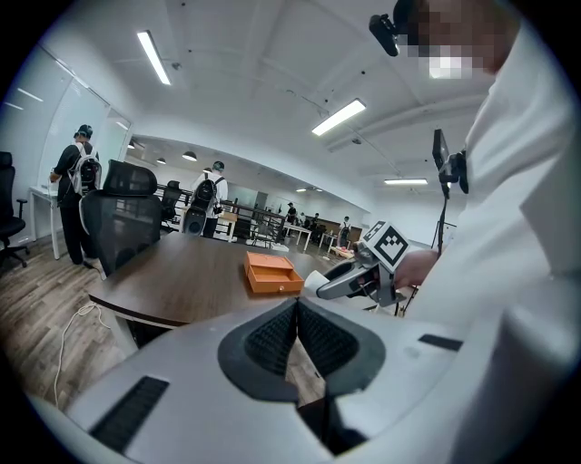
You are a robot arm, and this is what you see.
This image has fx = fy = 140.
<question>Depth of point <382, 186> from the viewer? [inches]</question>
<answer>Depth: 187.0 in.</answer>
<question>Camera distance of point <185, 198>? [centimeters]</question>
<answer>Roughly 285.4 cm.</answer>
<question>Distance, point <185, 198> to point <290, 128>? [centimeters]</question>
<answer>Close to 325.6 cm.</answer>
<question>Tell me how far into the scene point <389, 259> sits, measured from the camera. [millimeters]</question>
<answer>Its depth is about 205 mm.</answer>
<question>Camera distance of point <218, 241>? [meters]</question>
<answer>0.978 m from the camera.</answer>
